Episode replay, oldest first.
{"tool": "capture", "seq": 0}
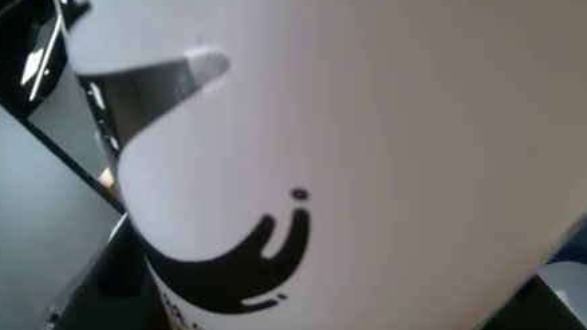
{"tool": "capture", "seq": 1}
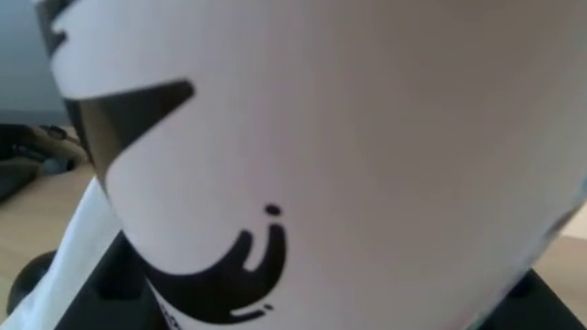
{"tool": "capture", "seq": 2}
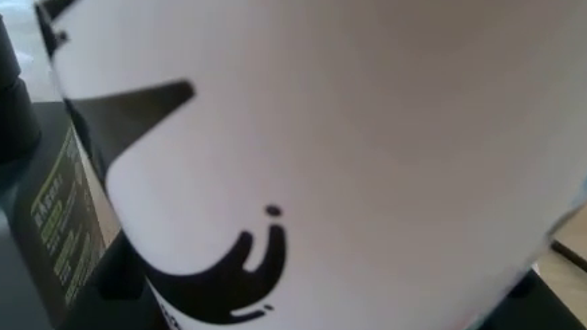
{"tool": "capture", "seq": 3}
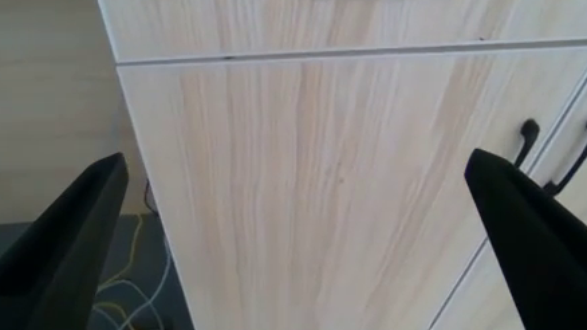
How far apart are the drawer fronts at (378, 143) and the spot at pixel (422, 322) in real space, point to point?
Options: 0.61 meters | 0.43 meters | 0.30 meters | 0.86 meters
0.61 meters
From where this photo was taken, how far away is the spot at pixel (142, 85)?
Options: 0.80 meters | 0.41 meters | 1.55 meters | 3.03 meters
0.41 meters
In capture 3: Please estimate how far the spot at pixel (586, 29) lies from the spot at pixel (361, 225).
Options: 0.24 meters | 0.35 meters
0.35 meters
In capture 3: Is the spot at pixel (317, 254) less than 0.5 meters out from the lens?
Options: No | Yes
No
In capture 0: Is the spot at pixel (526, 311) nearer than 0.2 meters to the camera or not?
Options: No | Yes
Yes
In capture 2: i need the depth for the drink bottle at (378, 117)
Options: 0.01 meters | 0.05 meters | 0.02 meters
0.05 meters
